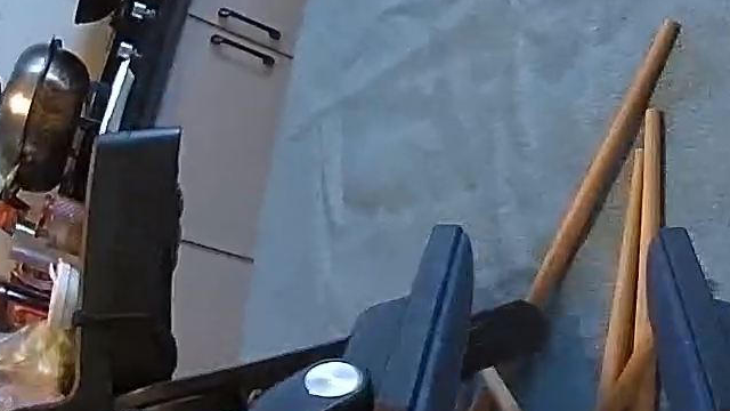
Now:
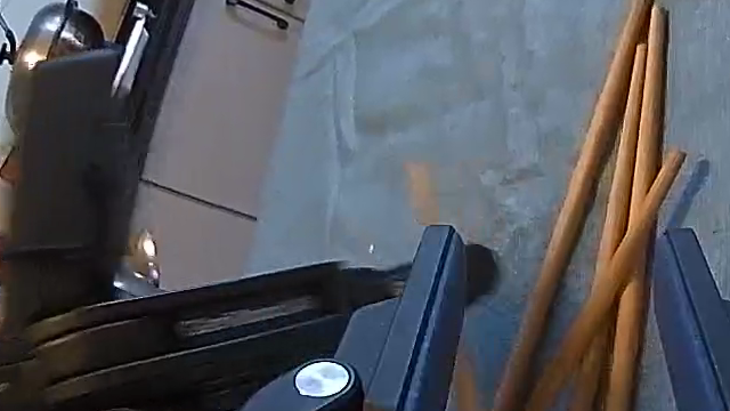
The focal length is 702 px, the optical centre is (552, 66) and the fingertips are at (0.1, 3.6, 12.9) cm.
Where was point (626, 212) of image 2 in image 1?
[631, 331]
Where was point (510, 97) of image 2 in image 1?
[502, 192]
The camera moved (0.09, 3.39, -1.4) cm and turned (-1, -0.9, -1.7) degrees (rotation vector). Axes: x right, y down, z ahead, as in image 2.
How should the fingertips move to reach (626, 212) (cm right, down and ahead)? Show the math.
Same point in image 1: (631, 331)
Lens distortion: too large to triangulate
Depth by eye ≈ 23.8 cm
Right of the camera ≈ 2.6 cm
Down from the camera ≈ 5.1 cm
Offset = (right, down, depth) − fingertips = (2.6, 5.1, 23.8) − (0.1, 3.6, 12.9) = (2.5, 1.5, 10.9) cm
Would closing now pinch that exact spot? no
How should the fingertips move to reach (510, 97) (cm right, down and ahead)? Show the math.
Same point in image 1: (502, 192)
Lens distortion: small
Without the rotation = (502, 192) rotated by (1, 0.9, 1.7) degrees = (510, 178)
Parallax in y = 178 − 97 = 81 px
Pixels from centre = 178 − 66 = 112 px
Depth = (focal length × move down − pixels from centre × move ahead) / parallax = (702 × 3.39 − 112 × (-1.4)) / 81 = (2379.78 − (-156.8)) / 81 = 2536.58 / 81 = 31.3 cm
Right of the camera = (x − centre x) × depth / focal length = (510 − 552) × 31.3 / 702 = -1.9 cm
Down from the camera = (y − centre y) × depth / focal length = (97 − 66) × 31.3 / 702 = 1.4 cm
Offset = (right, down, depth) − fingertips = (-1.9, 1.4, 31.3) − (0.1, 3.6, 12.9) = (-2.0, -2.2, 18.4) cm
Would closing now pinch that exact spot? no
